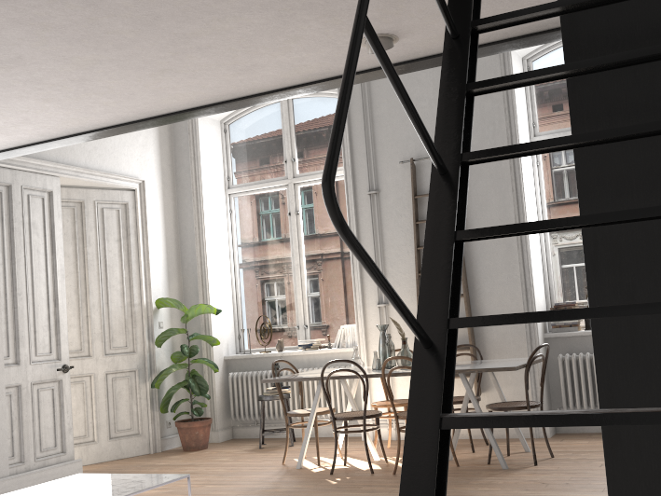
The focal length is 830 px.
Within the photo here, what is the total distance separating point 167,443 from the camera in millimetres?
8917

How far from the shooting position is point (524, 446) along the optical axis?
272 inches

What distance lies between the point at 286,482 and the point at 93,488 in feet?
6.97

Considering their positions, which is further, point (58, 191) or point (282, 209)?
point (282, 209)

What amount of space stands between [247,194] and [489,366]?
438 cm

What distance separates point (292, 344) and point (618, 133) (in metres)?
7.64

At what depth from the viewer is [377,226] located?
8468 mm

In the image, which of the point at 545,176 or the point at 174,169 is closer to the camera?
the point at 545,176

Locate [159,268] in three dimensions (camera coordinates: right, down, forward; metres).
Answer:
(-1.89, 0.23, 9.19)

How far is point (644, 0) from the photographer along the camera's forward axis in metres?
2.46

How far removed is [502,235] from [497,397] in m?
6.06

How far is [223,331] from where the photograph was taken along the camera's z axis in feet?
31.2

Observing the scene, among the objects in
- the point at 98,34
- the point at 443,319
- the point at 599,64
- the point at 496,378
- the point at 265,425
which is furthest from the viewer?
the point at 265,425

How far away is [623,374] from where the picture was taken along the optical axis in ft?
7.98

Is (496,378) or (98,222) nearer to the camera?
(496,378)

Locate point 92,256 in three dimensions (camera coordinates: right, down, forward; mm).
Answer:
(-2445, 92, 8572)

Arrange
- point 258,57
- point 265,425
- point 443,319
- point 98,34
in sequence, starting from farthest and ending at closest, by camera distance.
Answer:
point 265,425, point 258,57, point 98,34, point 443,319

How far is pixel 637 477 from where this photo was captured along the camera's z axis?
7.87 ft

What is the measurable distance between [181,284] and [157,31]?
6270 mm

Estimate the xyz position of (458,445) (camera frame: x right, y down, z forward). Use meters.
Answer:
(1.18, 1.82, 7.59)

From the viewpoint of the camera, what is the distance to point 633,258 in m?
2.43

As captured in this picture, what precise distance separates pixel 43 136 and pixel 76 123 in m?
0.36

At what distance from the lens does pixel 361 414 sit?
6.81 metres
